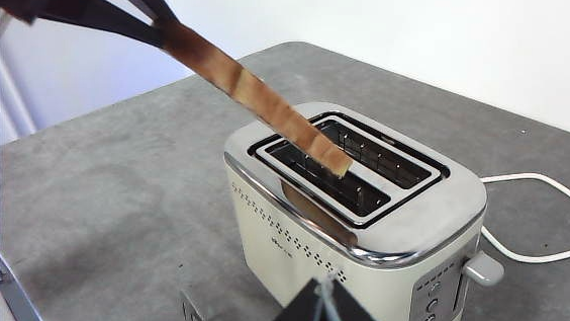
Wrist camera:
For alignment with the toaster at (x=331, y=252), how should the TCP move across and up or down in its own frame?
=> 0.3 cm to the right, 9.2 cm down
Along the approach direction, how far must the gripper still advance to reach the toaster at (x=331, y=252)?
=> approximately 19.7 cm
